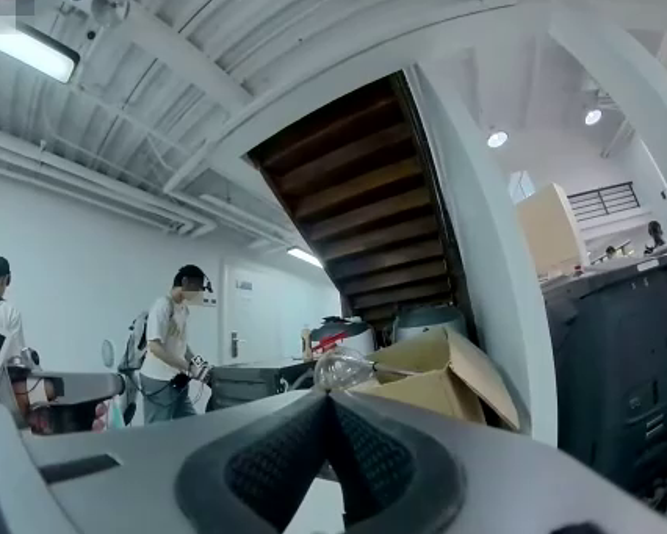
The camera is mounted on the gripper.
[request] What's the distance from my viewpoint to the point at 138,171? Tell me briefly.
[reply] Its depth is about 6.2 feet.
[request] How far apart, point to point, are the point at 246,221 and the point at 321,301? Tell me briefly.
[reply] My estimate is 7.7 feet.
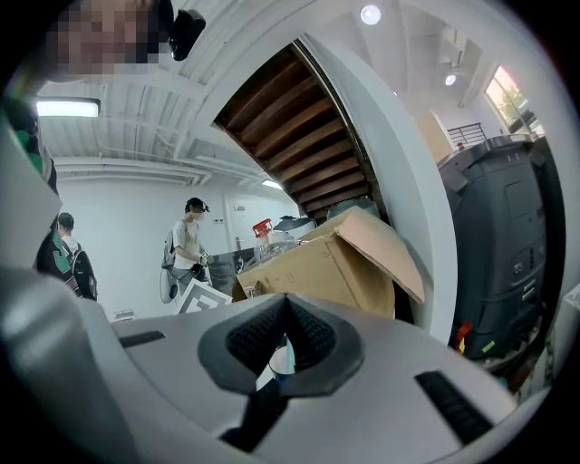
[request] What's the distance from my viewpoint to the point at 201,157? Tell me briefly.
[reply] Its depth is about 5.8 feet.
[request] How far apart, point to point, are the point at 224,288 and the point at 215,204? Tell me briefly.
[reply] My estimate is 7.2 feet.
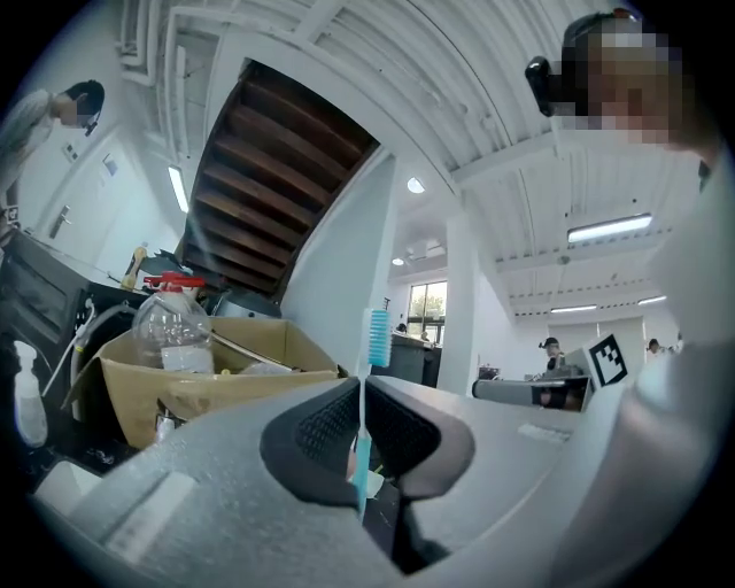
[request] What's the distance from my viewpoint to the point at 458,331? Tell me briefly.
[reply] Its depth is about 4.2 feet.
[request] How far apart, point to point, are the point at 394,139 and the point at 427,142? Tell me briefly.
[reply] My estimate is 1.1 feet.
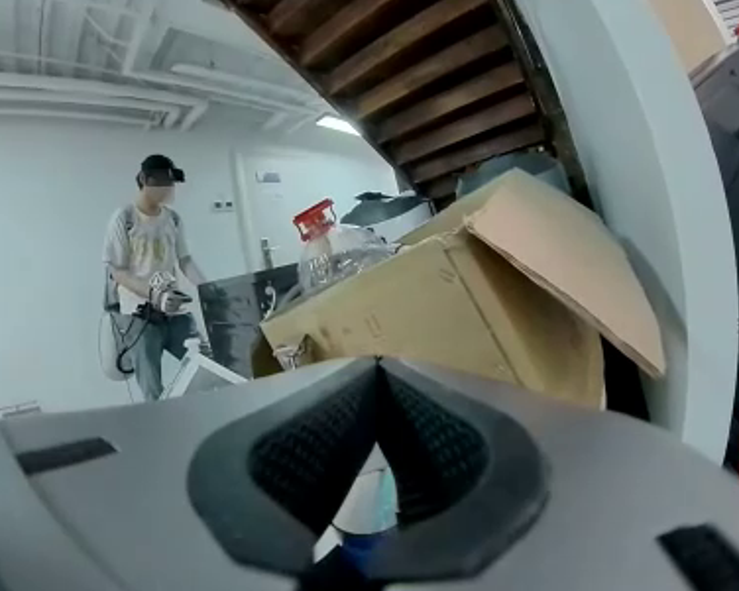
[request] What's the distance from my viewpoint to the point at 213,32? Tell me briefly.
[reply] Its depth is about 4.2 feet.
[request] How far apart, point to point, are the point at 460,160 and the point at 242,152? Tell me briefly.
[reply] My estimate is 7.1 feet.
